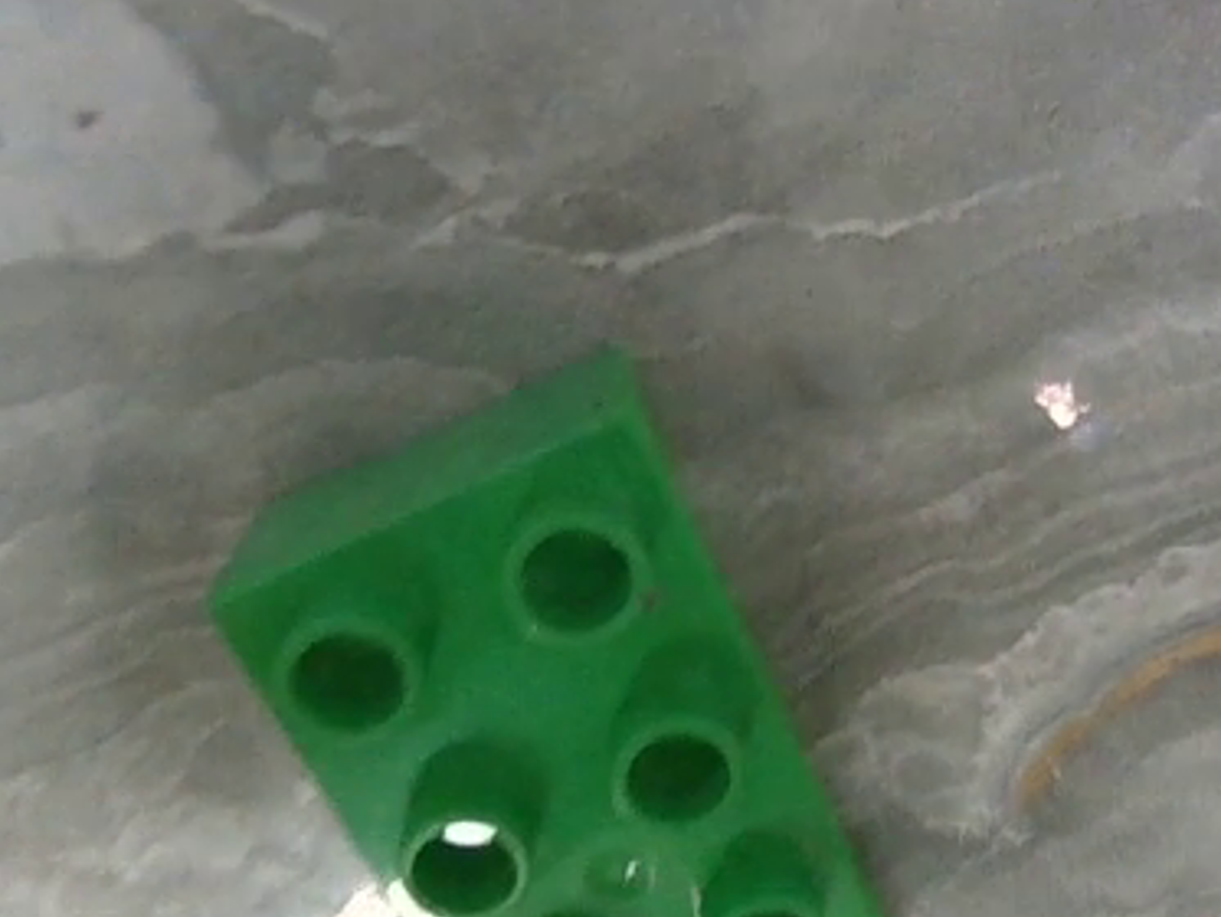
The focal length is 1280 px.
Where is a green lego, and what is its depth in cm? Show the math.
Location: (486, 627)
Endpoints: (409, 893), (787, 719)
Apparent size = √((787 − 409)² + (893 − 719)²) = 416 px
True size ≈ 2.9 cm
Distance = focal length × true size ÷ apparent size = 1280 × 2.9 ÷ 416 = 8.9 cm
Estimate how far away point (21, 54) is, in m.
0.088
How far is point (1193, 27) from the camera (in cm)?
9.5
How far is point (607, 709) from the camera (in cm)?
9.1
